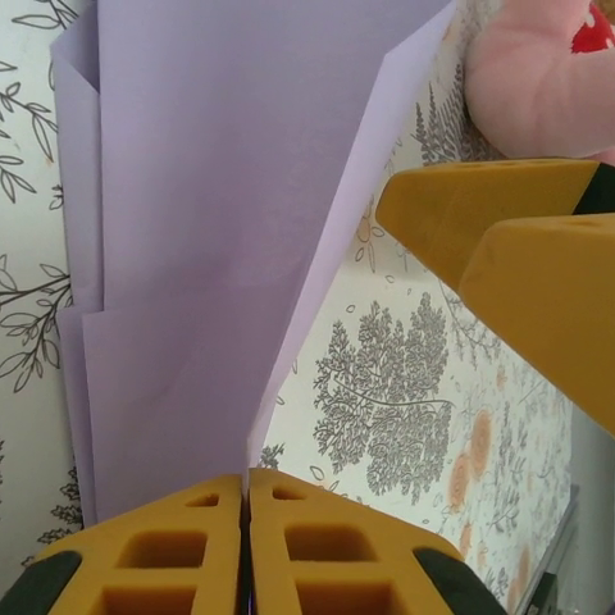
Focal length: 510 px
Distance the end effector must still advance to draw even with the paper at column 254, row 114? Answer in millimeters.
approximately 27 mm
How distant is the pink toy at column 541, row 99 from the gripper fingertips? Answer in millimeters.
approximately 224 mm
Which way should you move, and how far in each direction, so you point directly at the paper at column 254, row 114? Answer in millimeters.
1 mm to the right; 64 mm up
